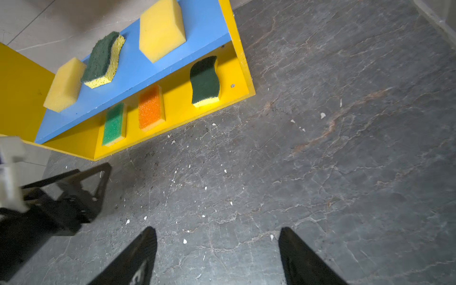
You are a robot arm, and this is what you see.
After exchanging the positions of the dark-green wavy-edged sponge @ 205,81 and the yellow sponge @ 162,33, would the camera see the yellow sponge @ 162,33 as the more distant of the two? Yes.
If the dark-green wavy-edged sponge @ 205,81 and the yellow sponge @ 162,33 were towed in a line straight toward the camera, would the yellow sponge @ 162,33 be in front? Yes.
